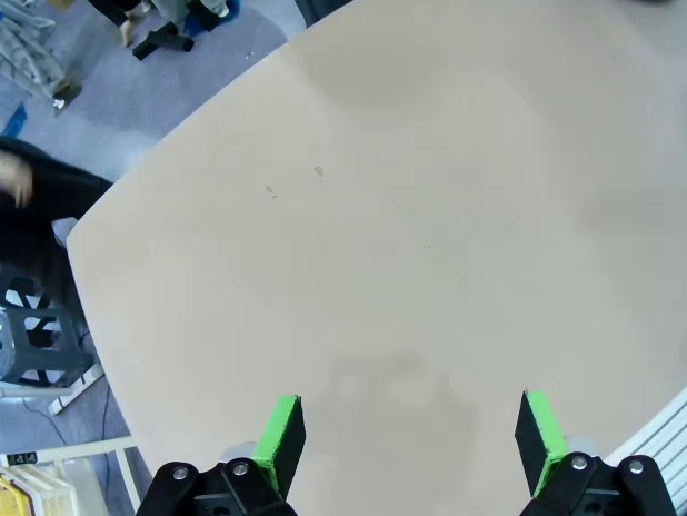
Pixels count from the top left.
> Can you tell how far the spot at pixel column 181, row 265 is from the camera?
43.3 cm
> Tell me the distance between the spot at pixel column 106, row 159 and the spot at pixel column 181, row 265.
169.8 cm
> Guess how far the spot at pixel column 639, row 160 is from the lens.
31.9 cm
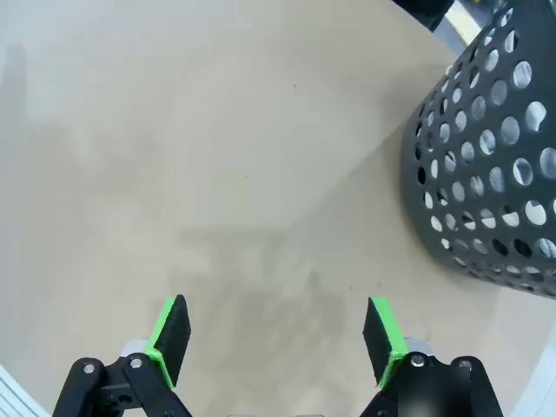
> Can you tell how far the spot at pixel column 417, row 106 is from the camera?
29.3 cm
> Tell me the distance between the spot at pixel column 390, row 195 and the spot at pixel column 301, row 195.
8.4 cm
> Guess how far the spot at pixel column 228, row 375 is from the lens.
23.2 cm
